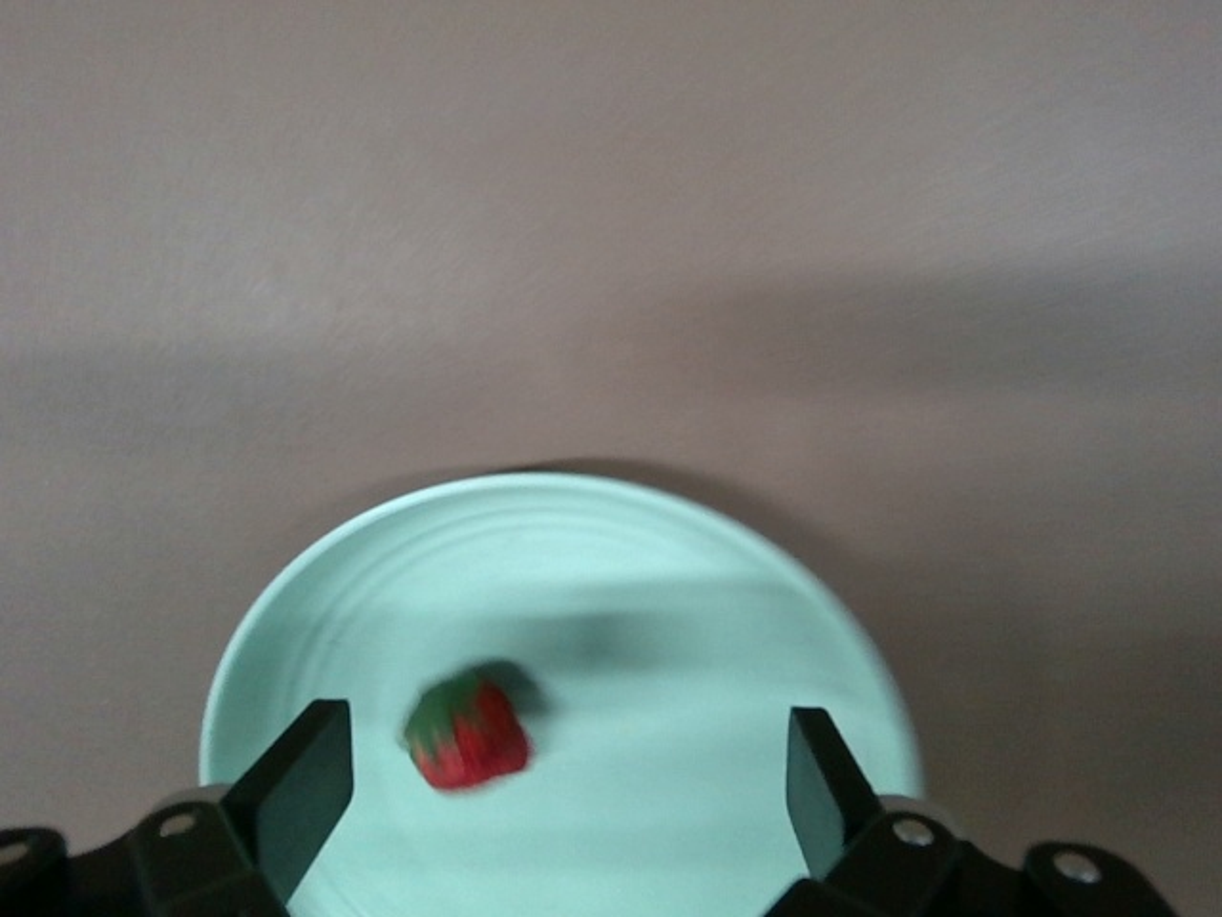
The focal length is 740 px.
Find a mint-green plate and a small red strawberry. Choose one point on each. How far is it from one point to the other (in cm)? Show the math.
Mint-green plate: at (669, 631), depth ≈ 21.0 cm
Small red strawberry: at (464, 734), depth ≈ 19.6 cm
Offset in the image plane ≈ 6.1 cm
Depth offset = 21.0 - 19.6 = 1.4 cm
Straight-line distance = √(offset in the image plane² + depth offset²) = √(6.1² + 1.4²) = 6.3 cm
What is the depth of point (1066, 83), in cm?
17.9
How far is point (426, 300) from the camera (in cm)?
20.1
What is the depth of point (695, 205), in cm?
19.1
